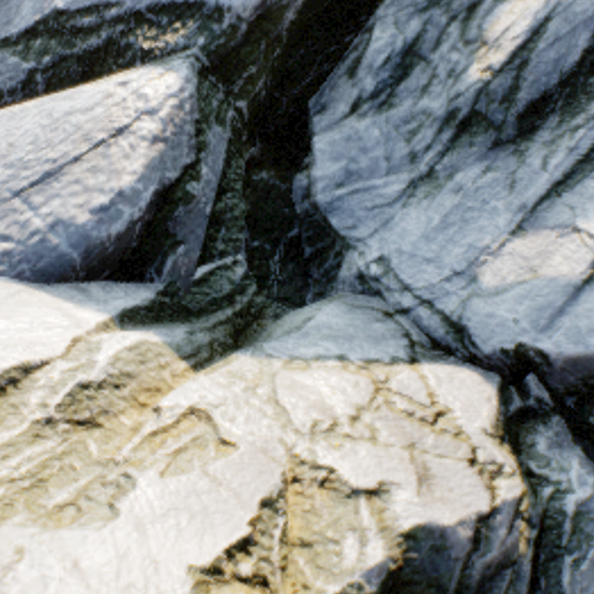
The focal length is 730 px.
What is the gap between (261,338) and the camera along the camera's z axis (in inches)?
228

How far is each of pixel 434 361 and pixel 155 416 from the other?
207 cm

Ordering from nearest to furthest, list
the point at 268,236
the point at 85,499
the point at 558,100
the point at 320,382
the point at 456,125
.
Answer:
the point at 85,499
the point at 320,382
the point at 558,100
the point at 456,125
the point at 268,236

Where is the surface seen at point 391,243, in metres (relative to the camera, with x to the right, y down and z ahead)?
(0.74, -0.48, 6.15)

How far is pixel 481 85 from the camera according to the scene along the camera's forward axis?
6089 millimetres

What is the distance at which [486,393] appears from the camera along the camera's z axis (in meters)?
5.00

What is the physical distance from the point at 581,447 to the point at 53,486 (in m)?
3.64

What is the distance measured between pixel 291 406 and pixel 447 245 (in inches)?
81.6

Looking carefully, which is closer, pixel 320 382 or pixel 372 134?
pixel 320 382

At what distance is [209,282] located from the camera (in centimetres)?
586

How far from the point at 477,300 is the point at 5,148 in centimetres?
395

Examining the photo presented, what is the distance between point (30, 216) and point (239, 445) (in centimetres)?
239

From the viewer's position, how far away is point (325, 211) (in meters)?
6.64

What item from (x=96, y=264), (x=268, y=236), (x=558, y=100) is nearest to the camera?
(x=96, y=264)

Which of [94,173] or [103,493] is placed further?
[94,173]

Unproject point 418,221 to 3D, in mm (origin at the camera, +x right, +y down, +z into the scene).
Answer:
(956, -665, 6107)

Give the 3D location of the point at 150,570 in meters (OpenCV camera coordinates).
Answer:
(-0.62, 1.10, 3.13)

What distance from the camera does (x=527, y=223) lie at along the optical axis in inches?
217

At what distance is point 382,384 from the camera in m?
4.84

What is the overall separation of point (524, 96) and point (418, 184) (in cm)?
109

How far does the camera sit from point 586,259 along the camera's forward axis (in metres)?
5.04

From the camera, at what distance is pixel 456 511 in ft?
13.1

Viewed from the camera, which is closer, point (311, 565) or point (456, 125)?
point (311, 565)
